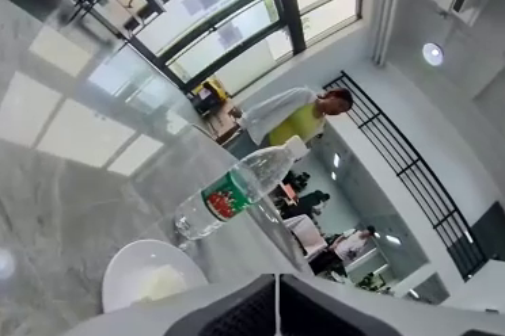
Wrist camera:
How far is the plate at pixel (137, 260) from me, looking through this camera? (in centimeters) 20.4 centimeters
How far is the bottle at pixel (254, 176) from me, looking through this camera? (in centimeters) 30.1 centimeters
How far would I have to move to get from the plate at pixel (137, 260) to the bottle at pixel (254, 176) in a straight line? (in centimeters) 18.9 centimeters
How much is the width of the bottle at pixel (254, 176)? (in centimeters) 6.1 centimeters
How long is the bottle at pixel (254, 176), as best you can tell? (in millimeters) 241 millimeters
